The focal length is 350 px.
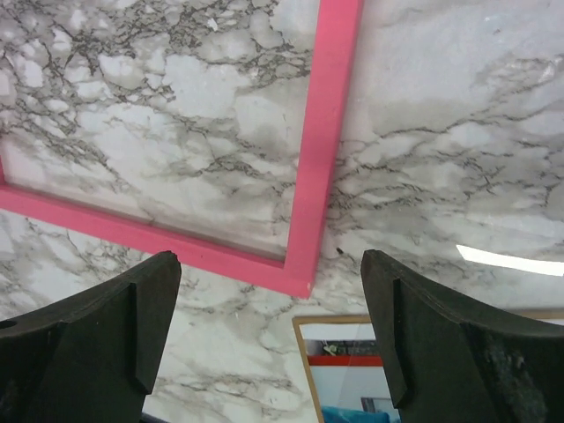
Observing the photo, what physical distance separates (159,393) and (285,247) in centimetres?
24.4

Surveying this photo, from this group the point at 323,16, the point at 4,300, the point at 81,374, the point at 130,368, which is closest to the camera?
the point at 81,374

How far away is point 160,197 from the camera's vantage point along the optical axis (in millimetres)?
282

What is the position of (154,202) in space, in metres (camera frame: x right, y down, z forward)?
(-0.108, -0.009, 0.286)

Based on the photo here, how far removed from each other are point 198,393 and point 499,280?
0.297 m

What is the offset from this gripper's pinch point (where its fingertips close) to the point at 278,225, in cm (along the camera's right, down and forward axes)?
(0.2, -1.1, 10.8)

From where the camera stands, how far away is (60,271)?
1.166 feet

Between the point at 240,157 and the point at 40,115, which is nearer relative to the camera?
the point at 240,157

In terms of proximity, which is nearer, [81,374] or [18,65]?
[81,374]

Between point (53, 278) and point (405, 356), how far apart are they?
0.385 m

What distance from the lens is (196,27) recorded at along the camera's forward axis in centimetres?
22.7

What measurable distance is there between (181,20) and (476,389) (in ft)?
0.829

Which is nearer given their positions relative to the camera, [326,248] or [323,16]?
[323,16]

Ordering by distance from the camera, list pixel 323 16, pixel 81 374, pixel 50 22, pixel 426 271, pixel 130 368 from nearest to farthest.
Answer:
1. pixel 81 374
2. pixel 130 368
3. pixel 323 16
4. pixel 426 271
5. pixel 50 22

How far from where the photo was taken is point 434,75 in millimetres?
194

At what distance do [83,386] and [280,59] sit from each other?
7.85 inches

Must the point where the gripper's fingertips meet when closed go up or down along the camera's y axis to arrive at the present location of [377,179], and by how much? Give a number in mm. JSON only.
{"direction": "up", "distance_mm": 42}

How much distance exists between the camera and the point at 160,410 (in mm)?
382

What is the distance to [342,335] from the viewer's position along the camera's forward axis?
26.5 centimetres

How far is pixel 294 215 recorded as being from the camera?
0.749ft

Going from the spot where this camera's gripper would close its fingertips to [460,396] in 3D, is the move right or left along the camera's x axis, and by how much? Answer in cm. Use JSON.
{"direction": "right", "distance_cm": 4.2}

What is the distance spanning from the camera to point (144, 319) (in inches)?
4.40

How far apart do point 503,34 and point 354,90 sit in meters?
0.080

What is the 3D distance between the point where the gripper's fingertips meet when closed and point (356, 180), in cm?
10.3

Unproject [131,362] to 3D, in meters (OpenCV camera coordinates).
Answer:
(-0.046, 0.045, 0.103)

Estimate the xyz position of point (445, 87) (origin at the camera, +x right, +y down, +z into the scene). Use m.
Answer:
(0.091, -0.071, 0.194)

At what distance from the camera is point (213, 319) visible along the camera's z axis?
0.310 meters
